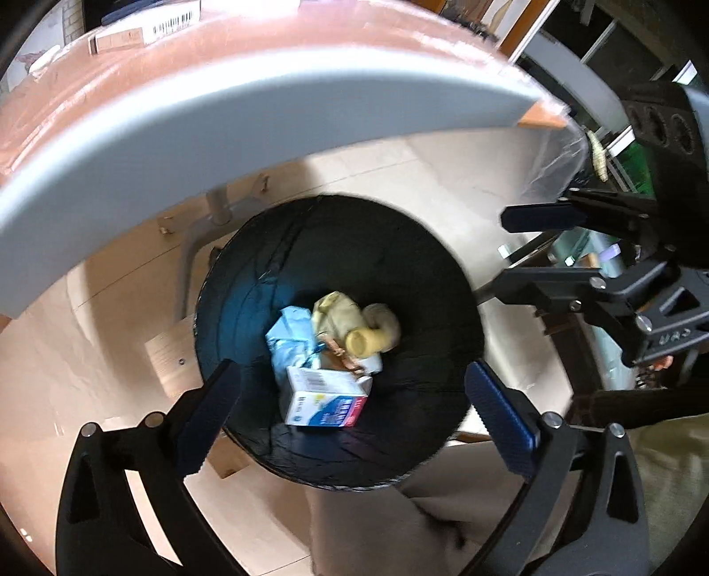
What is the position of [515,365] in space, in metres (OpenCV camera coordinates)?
(0.725, 0.336, 1.021)

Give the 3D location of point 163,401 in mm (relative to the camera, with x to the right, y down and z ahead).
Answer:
(-588, 349, 648)

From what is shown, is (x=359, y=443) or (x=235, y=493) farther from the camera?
(x=235, y=493)

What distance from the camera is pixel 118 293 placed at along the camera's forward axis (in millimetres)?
704

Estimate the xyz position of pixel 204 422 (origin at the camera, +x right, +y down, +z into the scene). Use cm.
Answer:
(-4.9, 4.5, 7.4)

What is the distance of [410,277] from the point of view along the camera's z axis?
29.8 centimetres

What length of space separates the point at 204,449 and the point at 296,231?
197 millimetres

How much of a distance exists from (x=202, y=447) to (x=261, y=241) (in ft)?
0.561

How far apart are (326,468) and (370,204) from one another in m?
0.219

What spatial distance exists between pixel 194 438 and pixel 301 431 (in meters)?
0.179

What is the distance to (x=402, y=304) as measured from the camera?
0.326 meters

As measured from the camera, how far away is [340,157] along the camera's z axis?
116.3cm

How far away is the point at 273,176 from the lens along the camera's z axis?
1026 mm

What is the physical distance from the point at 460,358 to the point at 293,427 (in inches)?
6.84

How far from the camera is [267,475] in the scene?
0.669 m

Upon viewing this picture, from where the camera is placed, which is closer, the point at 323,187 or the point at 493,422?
the point at 493,422

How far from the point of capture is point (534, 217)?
0.146 m

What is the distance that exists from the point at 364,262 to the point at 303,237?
8.6cm

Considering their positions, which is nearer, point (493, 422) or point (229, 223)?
point (493, 422)

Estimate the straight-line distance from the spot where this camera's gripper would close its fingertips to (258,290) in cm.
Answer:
14.3

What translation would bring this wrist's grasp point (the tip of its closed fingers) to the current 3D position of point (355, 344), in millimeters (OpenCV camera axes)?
(5, 29, 180)

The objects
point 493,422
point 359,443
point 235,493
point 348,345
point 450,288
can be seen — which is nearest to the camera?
point 493,422

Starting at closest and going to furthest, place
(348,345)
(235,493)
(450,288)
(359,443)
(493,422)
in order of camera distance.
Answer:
(493,422)
(359,443)
(450,288)
(348,345)
(235,493)

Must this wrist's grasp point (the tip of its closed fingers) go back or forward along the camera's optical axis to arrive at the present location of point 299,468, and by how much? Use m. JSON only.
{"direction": "forward", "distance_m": 0.026}

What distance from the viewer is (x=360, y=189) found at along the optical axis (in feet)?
3.644

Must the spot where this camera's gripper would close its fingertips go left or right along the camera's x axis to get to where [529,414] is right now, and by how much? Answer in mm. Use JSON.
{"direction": "right", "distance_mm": 56}

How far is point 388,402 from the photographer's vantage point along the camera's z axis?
30.4cm
